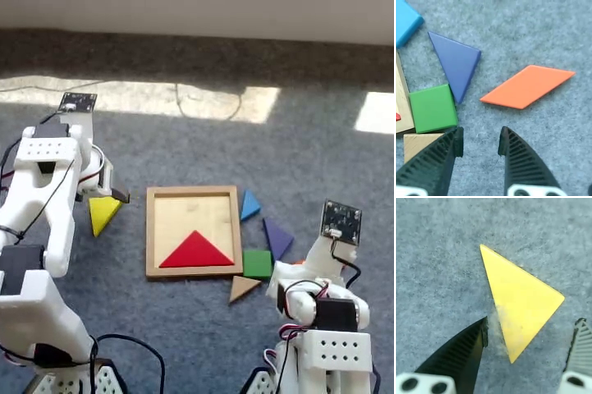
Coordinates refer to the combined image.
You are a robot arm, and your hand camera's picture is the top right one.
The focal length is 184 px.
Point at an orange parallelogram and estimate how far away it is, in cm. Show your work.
Location: (527, 86)
Edge pixels: (518, 72), (536, 100)
Apparent size = √((536 − 518)² + (100 − 72)²) = 33 px
True size ≈ 2.7 cm
Depth = focal length × true size ÷ apparent size = 184 × 2.7 ÷ 33 = 15.1 cm
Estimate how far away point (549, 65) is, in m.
0.155
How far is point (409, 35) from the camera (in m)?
0.164
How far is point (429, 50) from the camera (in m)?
0.167
